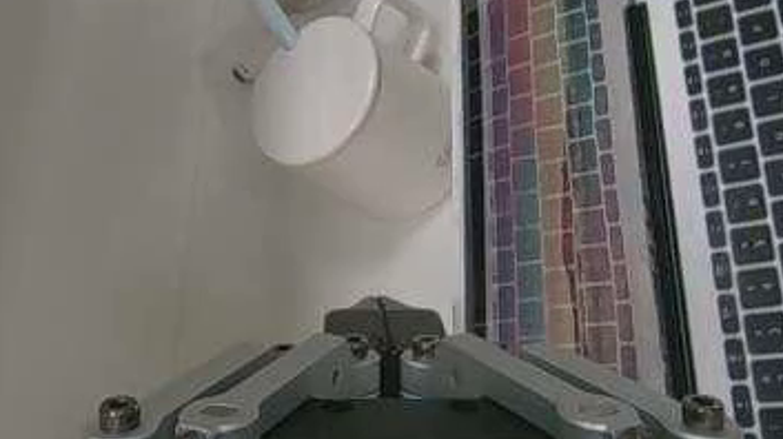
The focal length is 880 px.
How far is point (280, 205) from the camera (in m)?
0.554
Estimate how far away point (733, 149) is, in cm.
38.4
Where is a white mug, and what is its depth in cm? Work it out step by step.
Pixel: (349, 100)
Endpoints: (351, 18), (351, 202)
Span in pixels = 202 - 18 = 184 px
Real span: about 9.5 cm
Distance = focal length * real span / span in pixels = 880 * 9.5 / 184 = 45.4 cm
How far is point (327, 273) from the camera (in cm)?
50.9
